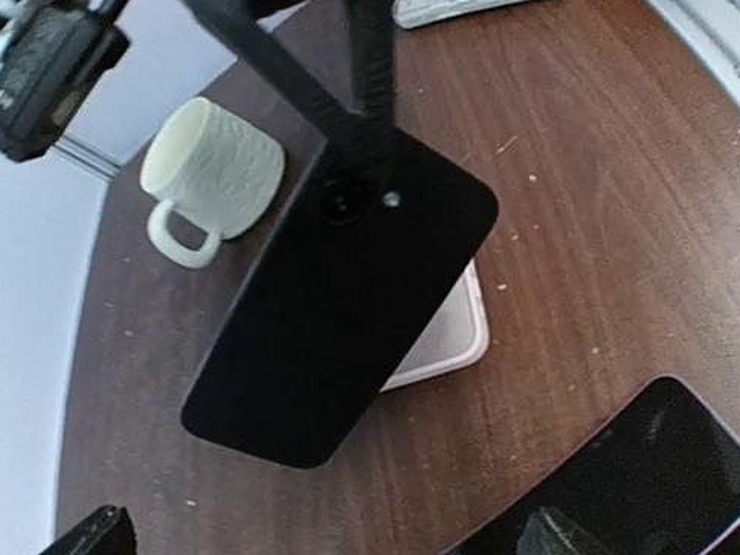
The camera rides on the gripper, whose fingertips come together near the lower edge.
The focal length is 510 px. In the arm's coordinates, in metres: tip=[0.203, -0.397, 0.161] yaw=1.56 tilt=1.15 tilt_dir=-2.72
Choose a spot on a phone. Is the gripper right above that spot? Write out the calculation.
Phone: pixel (664, 482)
Spot straight below the gripper: (564, 534)
Error right in the picture ≈ 0.048 m
Error up in the picture ≈ 0.013 m
Picture right, in the arm's axes = (cos(yaw), sin(yaw)) = (cos(1.56), sin(1.56)) = (0.011, 1.000)
Picture up, in the arm's axes = (-sin(yaw), cos(yaw)) = (-1.000, 0.011)
Move = error right * picture right + error up * picture up = 0.048 * (0.011, 1.000) + 0.013 * (-1.000, 0.011) = (-0.012, 0.048) m
Goal = tip + move = (0.203, -0.397) + (-0.012, 0.048) = (0.191, -0.349) m
Length of the move = sqrt((-0.012)^2 + 0.048^2) = 0.049 m
Lined up (within 0.02 m)? 0.049 >= 0.02, so no
